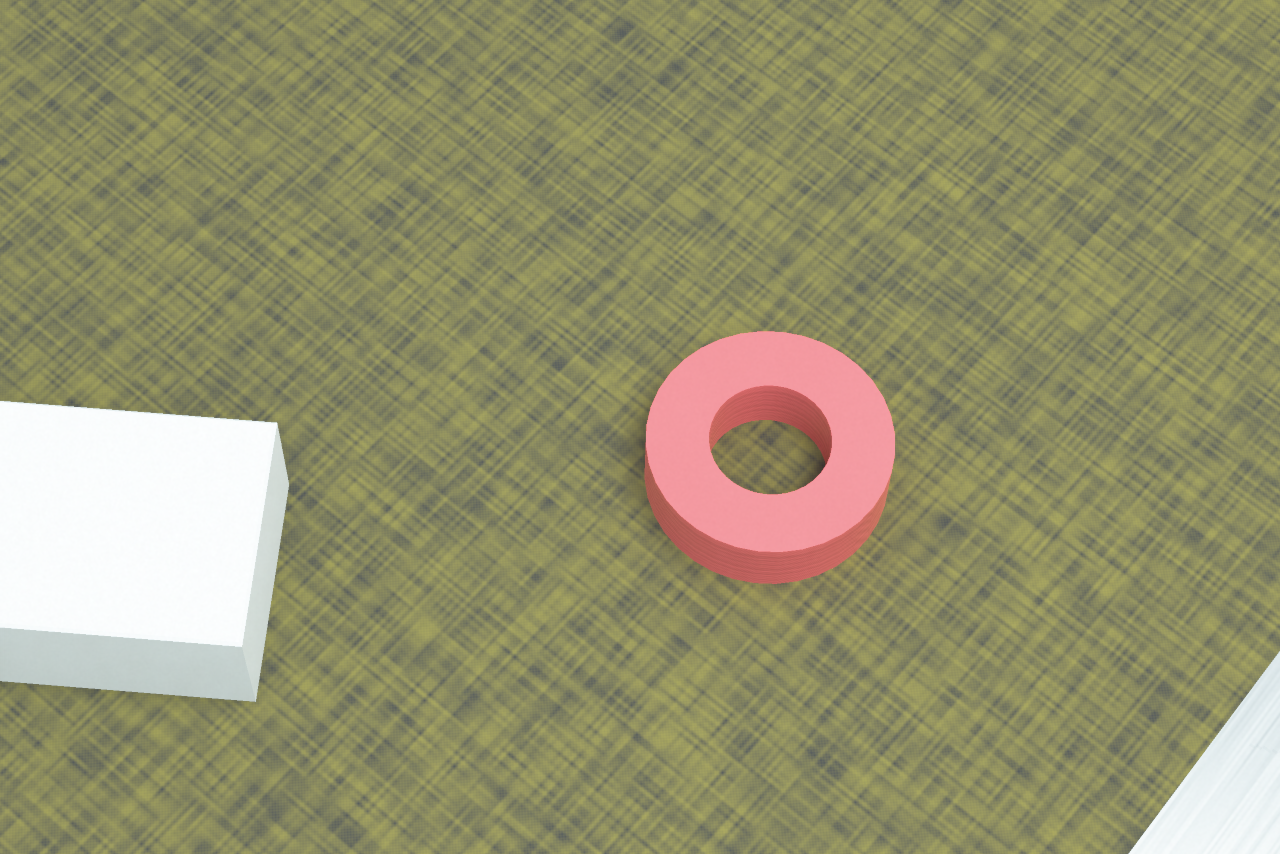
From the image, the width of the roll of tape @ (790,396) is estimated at 6 cm.
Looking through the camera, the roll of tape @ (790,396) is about 77 cm away.
